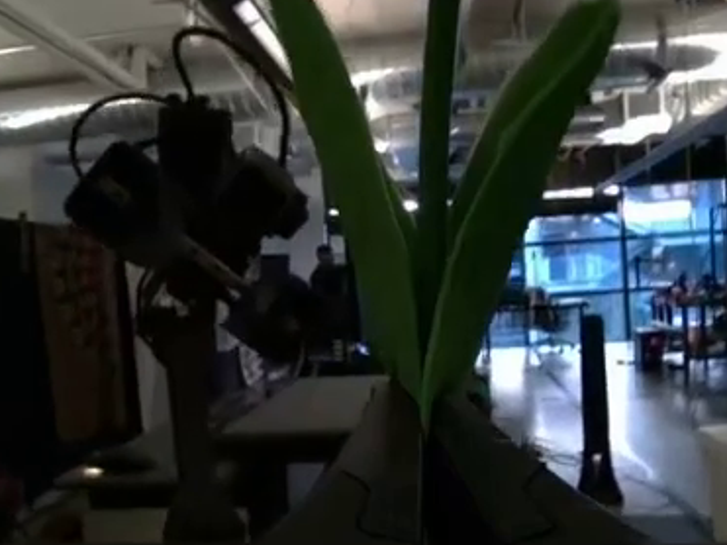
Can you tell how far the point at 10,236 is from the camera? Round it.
The photo places the point at 10,236 at a depth of 3.5 meters.

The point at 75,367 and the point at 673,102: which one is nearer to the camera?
Looking at the point at 75,367 and the point at 673,102, the camera sits closer to the point at 75,367.

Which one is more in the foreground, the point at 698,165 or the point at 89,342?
Between the point at 89,342 and the point at 698,165, the nearer to the camera turns out to be the point at 89,342.

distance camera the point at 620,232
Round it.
The camera is separated from the point at 620,232 by 5.4 meters.

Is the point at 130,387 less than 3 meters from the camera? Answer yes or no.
no

